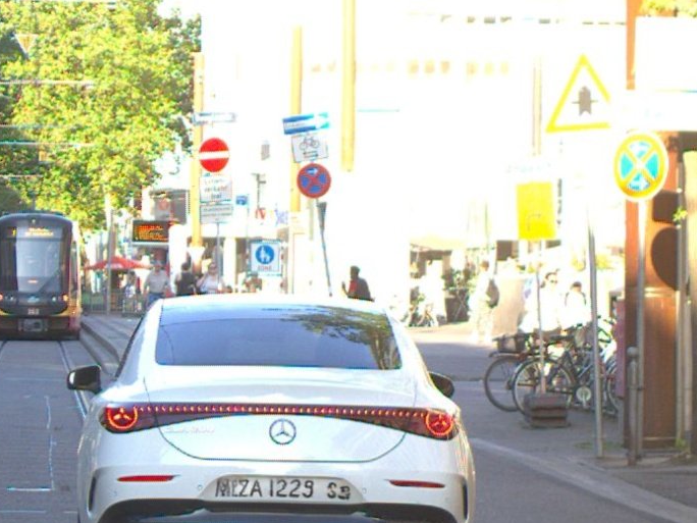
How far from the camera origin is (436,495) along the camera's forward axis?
14986 mm

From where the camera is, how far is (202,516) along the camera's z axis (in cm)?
1486

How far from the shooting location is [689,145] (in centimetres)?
3028

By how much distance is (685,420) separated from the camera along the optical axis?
33.5m

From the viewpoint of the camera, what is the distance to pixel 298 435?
49.0ft

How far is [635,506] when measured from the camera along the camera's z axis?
25458 millimetres

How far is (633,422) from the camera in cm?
3852
